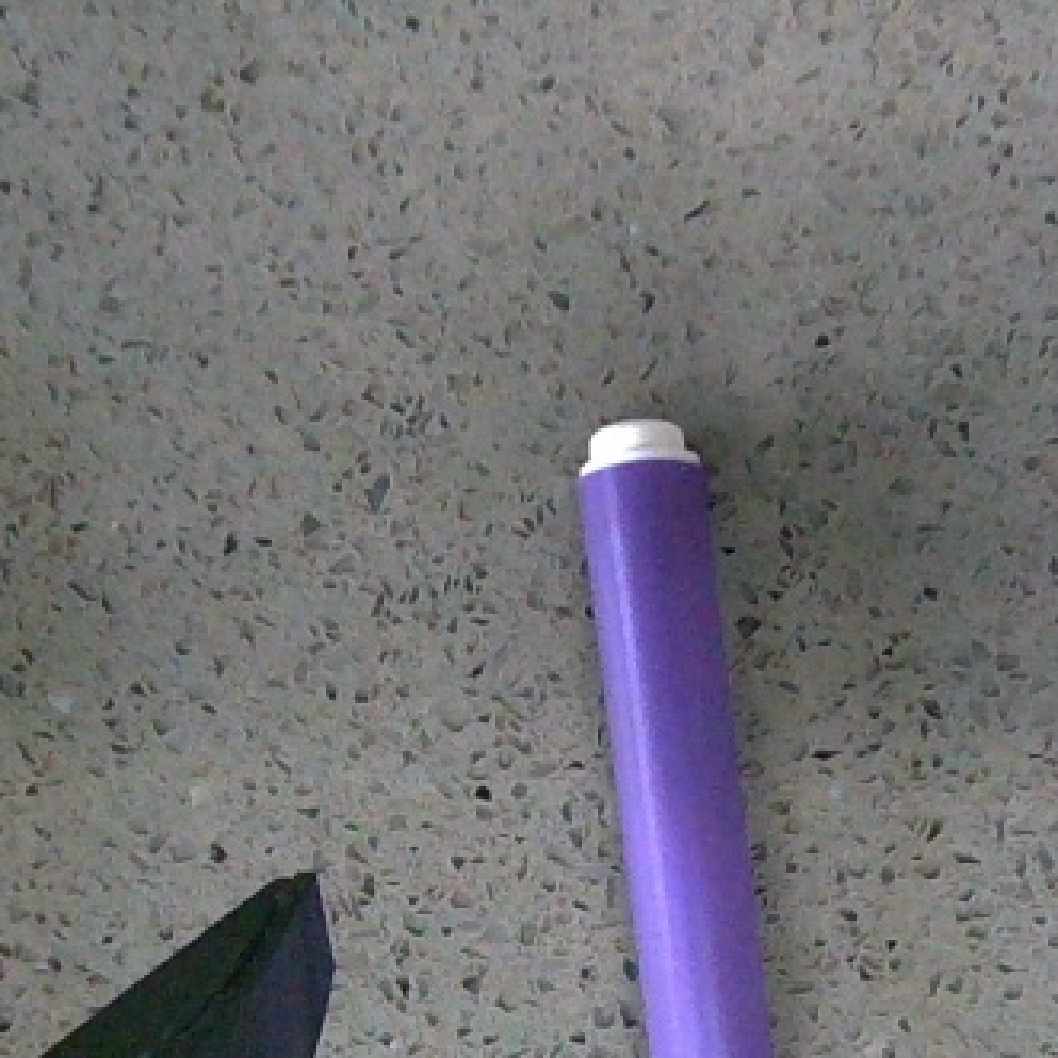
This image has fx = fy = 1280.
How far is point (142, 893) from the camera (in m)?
0.166
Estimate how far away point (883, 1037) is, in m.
0.161
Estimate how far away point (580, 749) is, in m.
0.164
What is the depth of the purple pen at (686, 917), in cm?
15.7
